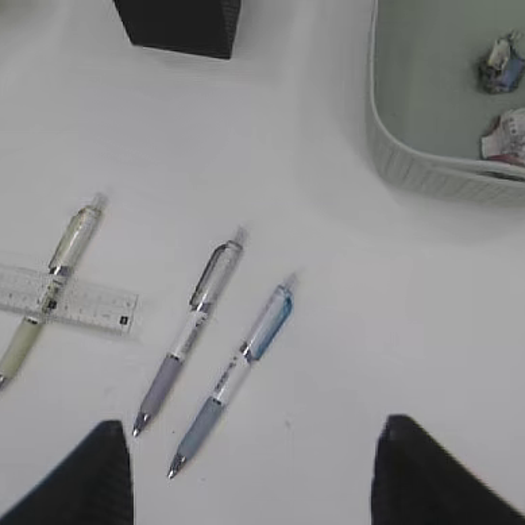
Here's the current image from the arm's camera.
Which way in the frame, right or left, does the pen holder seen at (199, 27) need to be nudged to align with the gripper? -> right
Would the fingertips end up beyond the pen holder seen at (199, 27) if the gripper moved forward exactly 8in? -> nope
